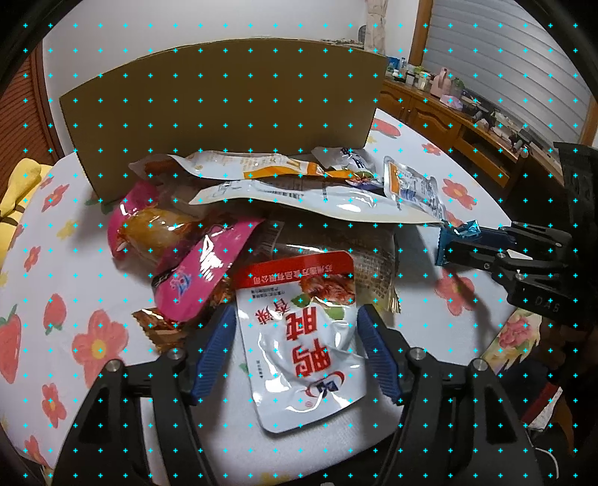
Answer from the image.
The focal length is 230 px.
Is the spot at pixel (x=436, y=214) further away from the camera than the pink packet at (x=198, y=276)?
Yes.
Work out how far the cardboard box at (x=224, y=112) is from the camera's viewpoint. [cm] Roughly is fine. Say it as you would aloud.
Sixteen centimetres.
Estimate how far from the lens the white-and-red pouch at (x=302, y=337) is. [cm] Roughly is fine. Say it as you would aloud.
Ten centimetres.
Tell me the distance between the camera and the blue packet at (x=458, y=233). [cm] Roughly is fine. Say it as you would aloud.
Fifteen centimetres.
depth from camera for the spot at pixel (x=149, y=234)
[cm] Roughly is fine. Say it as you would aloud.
Eleven centimetres.
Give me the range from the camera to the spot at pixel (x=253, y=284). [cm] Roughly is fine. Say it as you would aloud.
Twelve centimetres.
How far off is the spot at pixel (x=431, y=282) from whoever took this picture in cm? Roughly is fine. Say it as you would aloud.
Fifteen centimetres.
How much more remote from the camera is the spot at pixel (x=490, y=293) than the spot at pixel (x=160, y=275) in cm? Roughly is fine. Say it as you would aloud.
Four centimetres.
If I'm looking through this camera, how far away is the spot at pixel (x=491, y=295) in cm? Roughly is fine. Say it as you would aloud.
Fifteen centimetres.
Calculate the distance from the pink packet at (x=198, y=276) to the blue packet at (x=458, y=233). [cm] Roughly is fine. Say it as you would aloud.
Eighteen centimetres.
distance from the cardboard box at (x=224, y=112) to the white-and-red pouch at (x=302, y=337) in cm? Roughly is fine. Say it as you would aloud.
Eighteen centimetres.
